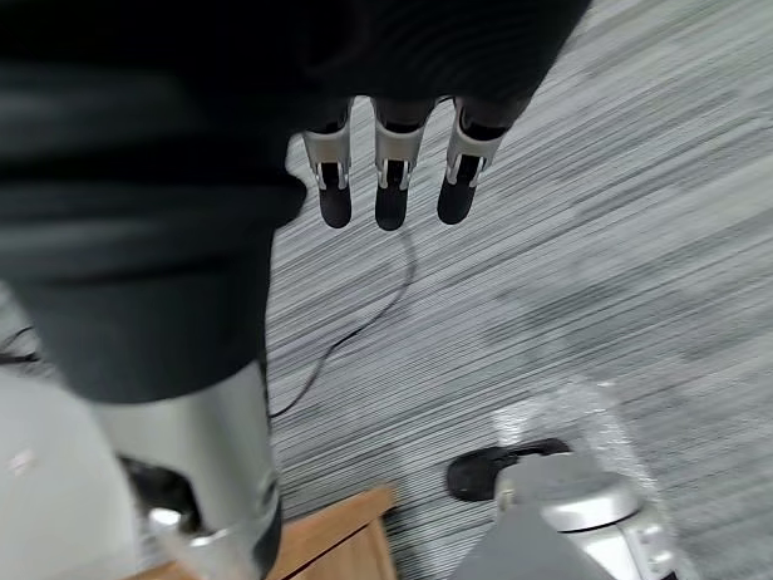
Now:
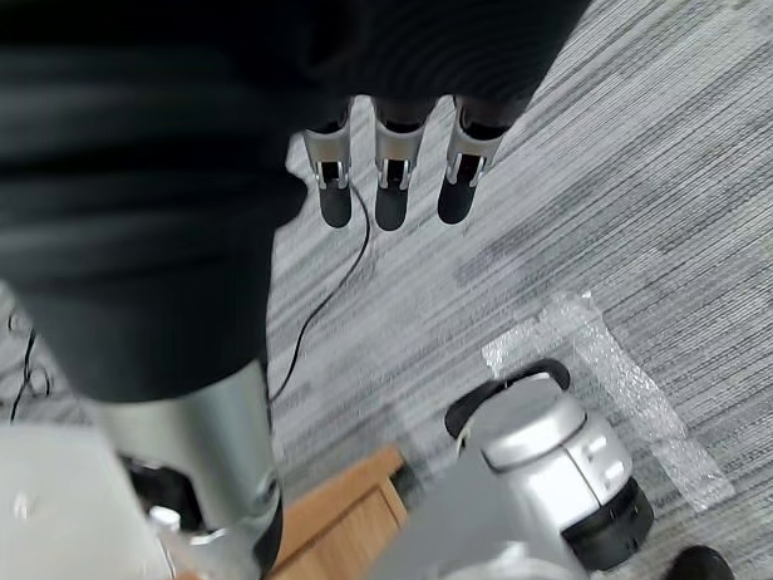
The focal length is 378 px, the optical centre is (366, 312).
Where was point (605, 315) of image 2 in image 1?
[618, 408]
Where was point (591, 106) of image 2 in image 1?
[643, 208]
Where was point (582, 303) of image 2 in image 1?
[599, 390]
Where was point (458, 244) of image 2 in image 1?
[492, 307]
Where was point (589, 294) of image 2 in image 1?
[607, 383]
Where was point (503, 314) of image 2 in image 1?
[521, 383]
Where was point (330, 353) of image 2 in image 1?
[347, 381]
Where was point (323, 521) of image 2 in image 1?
[317, 548]
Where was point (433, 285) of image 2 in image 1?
[459, 340]
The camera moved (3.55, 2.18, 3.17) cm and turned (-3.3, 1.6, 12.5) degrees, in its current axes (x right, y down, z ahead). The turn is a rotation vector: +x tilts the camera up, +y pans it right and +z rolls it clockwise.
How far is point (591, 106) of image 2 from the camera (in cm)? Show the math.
Match in image 1: (643, 208)
Lens distortion: small
Without the rotation = (643, 208) rotated by (3.3, -1.6, -12.5) degrees = (602, 130)
Disparity in y = 130 - 106 = 24 px
Pixels from centre = 130 - 312 = -182 px
Depth = (focal length * move down - pixels from centre * move ahead) / disparity = (378 * 2.18 - (-182) * 3.17) / 24 = (824.04 - (-576.94)) / 24 = 1400.98 / 24 = 58.4 cm
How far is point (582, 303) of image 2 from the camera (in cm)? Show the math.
Match in image 1: (599, 390)
Lens distortion: small
Without the rotation = (599, 390) rotated by (3.3, -1.6, -12.5) degrees = (592, 317)
Disparity in y = 317 - 303 = 14 px
Pixels from centre = 317 - 312 = 5 px
Depth = (focal length * move down - pixels from centre * move ahead) / disparity = (378 * 2.18 - 5 * 3.17) / 14 = (824.04 - 15.85) / 14 = 808.19 / 14 = 57.7 cm
